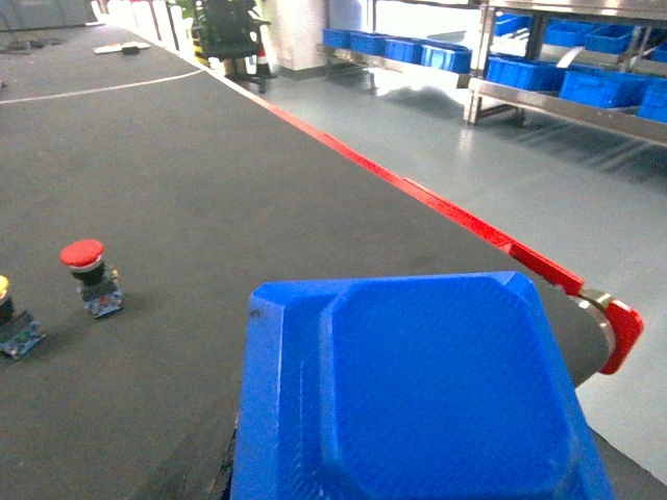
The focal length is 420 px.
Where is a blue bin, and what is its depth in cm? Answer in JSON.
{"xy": [602, 89], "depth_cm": 239.1}
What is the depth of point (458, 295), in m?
0.067
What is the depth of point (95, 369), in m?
0.390
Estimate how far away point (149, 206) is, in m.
0.656
